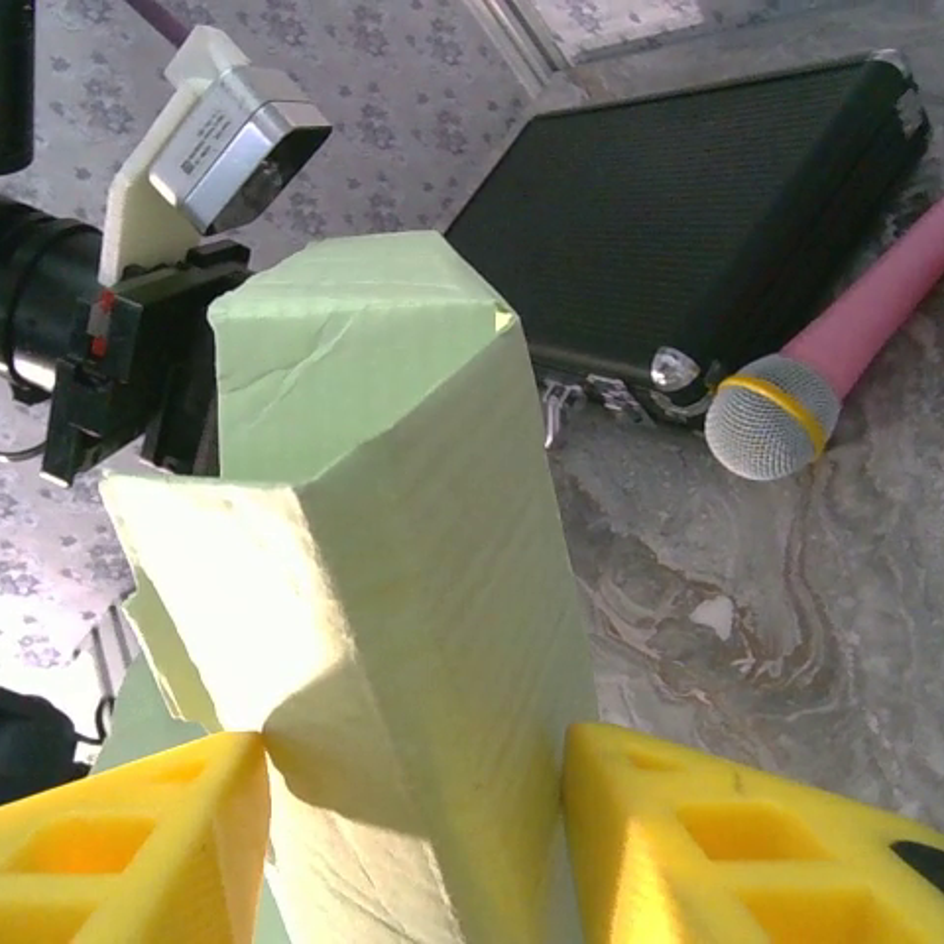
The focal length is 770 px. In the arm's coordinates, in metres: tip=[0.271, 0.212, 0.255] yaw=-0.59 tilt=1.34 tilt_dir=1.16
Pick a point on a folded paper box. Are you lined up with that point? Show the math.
Folded paper box: pixel (406, 531)
Going straight down, the gripper lands at: (416, 763)
Offset right in the picture: about 0.024 m
Offset up in the picture: about -0.001 m
Picture right, in the arm's axes = (cos(yaw), sin(yaw)) = (cos(-0.59), sin(-0.59)) = (0.831, -0.556)
Picture up, in the arm's axes = (-sin(yaw), cos(yaw)) = (0.556, 0.831)
Move = offset right * picture right + offset up * picture up = 0.024 * (0.831, -0.556) + (-0.001) * (0.556, 0.831) = (0.019, -0.014) m
Goal = tip + move = (0.271, 0.212) + (0.019, -0.014) = (0.290, 0.198) m
Length of the move = sqrt(0.019^2 + (-0.014)^2) = 0.024 m
Lined up (within 0.02 m)? 0.024 >= 0.02, so no
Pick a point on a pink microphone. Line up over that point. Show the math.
Pink microphone: pixel (848, 345)
Going straight down, the gripper lands at: (416, 763)
Offset right in the picture: about 0.091 m
Offset up in the picture: about 0.239 m
Picture right, in the arm's axes = (cos(yaw), sin(yaw)) = (cos(-0.59), sin(-0.59)) = (0.831, -0.556)
Picture up, in the arm's axes = (-sin(yaw), cos(yaw)) = (0.556, 0.831)
Move = offset right * picture right + offset up * picture up = 0.091 * (0.831, -0.556) + 0.239 * (0.556, 0.831) = (0.209, 0.148) m
Goal = tip + move = (0.271, 0.212) + (0.209, 0.148) = (0.480, 0.360) m
Length of the move = sqrt(0.209^2 + 0.148^2) = 0.256 m
Lined up to begin with (within 0.02 m)? 0.256 >= 0.02, so no
